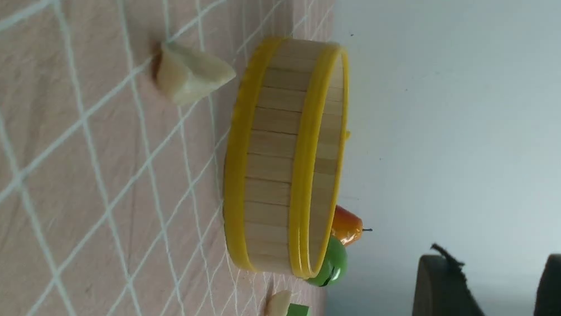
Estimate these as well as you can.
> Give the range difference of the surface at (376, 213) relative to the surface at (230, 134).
roughly 54.0 centimeters
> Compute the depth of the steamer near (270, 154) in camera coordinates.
roughly 39.0 centimeters
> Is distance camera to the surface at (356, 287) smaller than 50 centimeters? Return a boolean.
false
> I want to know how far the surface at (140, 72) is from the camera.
roughly 26.3 centimeters
